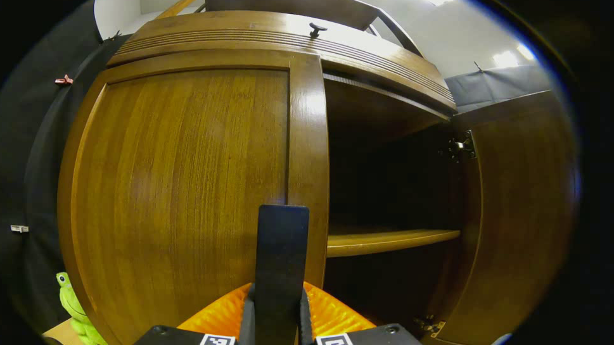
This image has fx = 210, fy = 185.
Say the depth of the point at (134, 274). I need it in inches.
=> approximately 4.0in
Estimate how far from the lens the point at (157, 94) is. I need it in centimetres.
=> approximately 14.1cm
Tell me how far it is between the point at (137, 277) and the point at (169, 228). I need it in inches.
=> approximately 2.6in
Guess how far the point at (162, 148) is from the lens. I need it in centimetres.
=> approximately 13.5cm
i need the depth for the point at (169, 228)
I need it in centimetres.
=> approximately 12.2cm
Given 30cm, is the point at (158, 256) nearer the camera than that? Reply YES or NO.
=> YES
